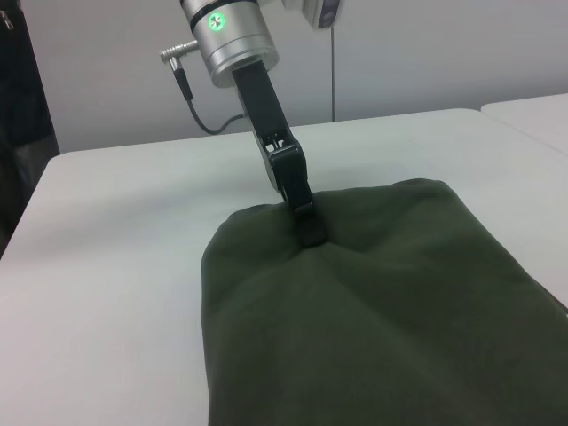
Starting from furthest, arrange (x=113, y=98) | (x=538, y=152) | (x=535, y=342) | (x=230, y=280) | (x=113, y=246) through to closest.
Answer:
(x=113, y=98) > (x=538, y=152) > (x=113, y=246) > (x=230, y=280) > (x=535, y=342)

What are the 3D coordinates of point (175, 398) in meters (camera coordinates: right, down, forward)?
(-0.066, 0.106, 0.313)

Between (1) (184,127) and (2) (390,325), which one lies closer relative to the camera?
(2) (390,325)

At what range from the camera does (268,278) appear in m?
0.383

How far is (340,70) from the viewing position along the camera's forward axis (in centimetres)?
78.3

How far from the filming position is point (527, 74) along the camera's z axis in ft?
2.743

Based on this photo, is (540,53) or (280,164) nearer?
(280,164)

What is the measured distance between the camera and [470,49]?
802mm

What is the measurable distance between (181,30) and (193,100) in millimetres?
94

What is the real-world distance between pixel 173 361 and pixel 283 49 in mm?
532

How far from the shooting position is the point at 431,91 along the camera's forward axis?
82.3cm

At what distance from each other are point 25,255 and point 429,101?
0.609 meters

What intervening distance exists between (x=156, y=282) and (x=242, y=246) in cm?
7.3

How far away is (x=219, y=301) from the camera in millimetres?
366

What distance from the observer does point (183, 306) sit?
392 millimetres

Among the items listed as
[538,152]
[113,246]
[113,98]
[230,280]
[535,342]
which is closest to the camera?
[535,342]

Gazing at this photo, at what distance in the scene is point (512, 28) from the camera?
0.798 m

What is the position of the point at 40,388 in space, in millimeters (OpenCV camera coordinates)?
(-149, 104, 325)

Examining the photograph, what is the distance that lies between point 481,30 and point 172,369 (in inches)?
26.89

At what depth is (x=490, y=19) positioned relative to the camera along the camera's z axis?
2.581ft

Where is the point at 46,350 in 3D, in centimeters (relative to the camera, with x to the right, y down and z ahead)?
(-15.9, 8.9, 35.6)

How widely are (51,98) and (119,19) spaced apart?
140 mm

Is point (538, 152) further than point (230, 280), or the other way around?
point (538, 152)
